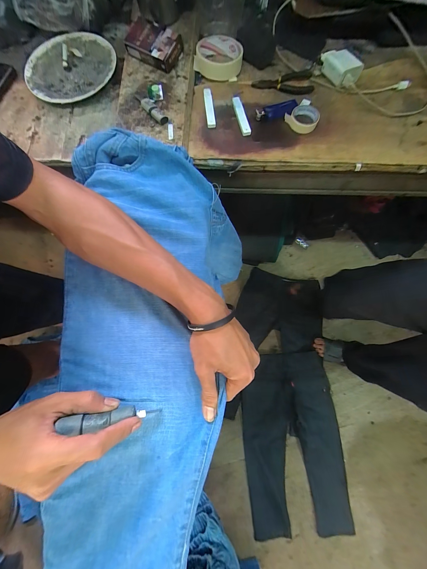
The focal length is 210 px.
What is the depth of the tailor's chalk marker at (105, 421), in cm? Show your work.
Opposite edges: (54, 430), (146, 411)
Real span across the view ≈ 10.2 cm
Apparent span = √((146 - 54)² + (430 - 411)²) = 94 px
Depth = focal length · real span / apparent span = 210 · 10.2 / 94 = 22.8 cm
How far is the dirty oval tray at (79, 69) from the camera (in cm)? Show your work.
Opposite edges: (24, 67), (116, 67)
Real span across the view ≈ 17.8 cm
Apparent span = 116 - 24 = 92 px
Depth = focal length · real span / apparent span = 210 · 17.8 / 92 = 40.6 cm
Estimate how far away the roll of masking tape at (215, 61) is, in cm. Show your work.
Opposite edges: (193, 59), (242, 59)
Real span across the view ≈ 9.8 cm
Apparent span = 242 - 193 = 49 px
Depth = focal length · real span / apparent span = 210 · 9.8 / 49 = 42.0 cm
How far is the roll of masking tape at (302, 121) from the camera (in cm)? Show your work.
Opposite edges: (284, 118), (319, 118)
Real span across the view ≈ 6.6 cm
Apparent span = 319 - 284 = 35 px
Depth = focal length · real span / apparent span = 210 · 6.6 / 35 = 39.6 cm
